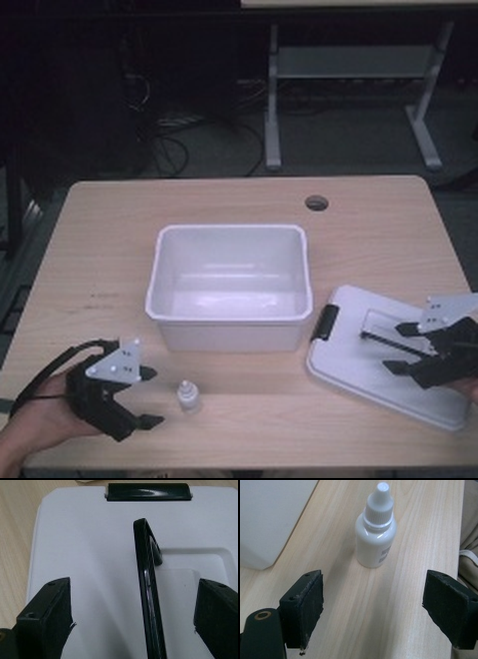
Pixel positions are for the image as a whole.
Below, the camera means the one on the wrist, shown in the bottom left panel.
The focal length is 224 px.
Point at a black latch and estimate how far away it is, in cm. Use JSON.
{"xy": [148, 490], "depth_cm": 17.7}
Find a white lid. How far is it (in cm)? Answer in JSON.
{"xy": [89, 546], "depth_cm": 16.0}
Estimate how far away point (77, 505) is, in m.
0.174
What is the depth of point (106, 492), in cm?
17.9
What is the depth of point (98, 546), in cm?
16.0
